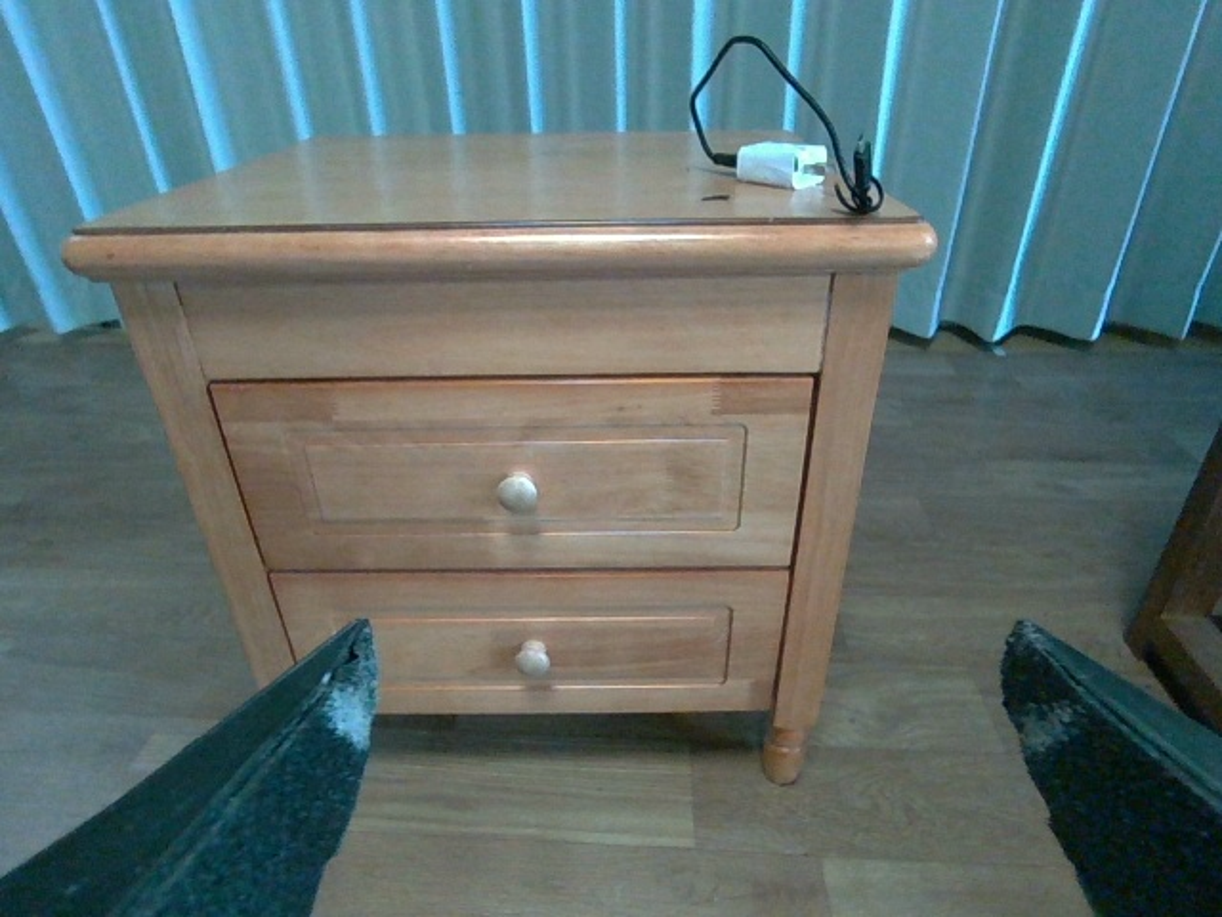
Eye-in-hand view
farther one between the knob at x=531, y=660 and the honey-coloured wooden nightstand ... The knob.
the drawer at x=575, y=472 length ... 36.4 cm.
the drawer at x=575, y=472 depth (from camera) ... 49.0 cm.
